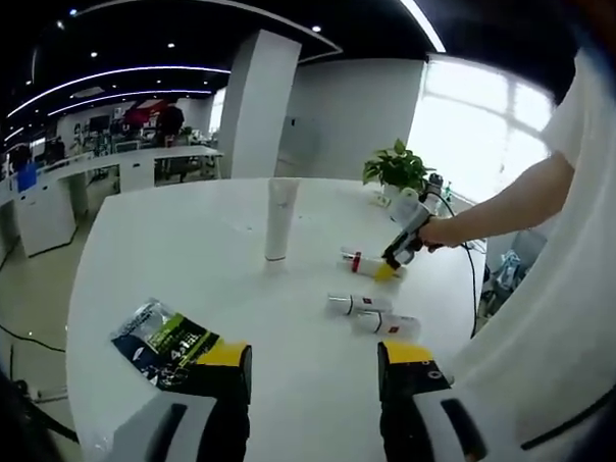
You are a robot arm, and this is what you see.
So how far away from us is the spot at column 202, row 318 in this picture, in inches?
11.0in
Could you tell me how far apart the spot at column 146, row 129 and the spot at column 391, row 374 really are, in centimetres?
499.0cm
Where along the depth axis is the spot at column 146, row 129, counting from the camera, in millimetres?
3089mm
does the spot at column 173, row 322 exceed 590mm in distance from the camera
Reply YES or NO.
NO
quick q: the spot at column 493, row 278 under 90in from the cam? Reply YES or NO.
YES
